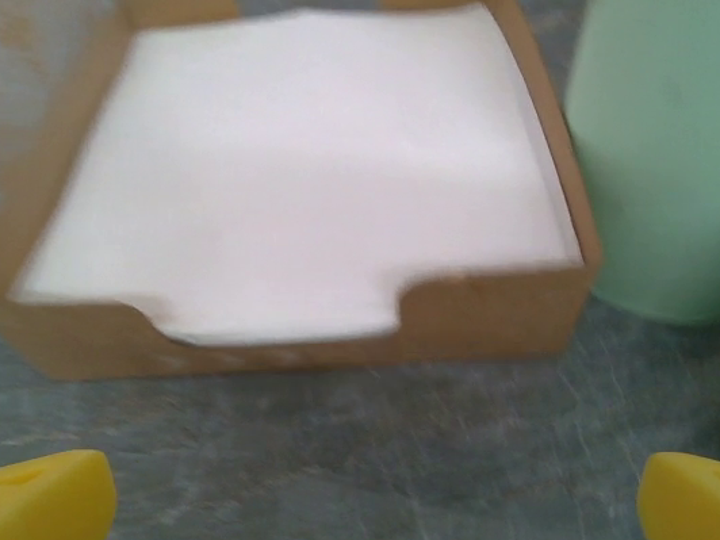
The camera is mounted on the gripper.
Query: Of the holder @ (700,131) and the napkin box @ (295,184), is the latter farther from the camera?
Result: Yep.
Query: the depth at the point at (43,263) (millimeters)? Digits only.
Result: 207
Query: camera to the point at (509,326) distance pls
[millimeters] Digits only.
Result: 183
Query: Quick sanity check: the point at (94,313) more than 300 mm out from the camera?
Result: Nope.
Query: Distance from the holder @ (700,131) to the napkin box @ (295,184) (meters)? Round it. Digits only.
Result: 0.14
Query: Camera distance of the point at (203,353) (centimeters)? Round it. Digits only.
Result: 19
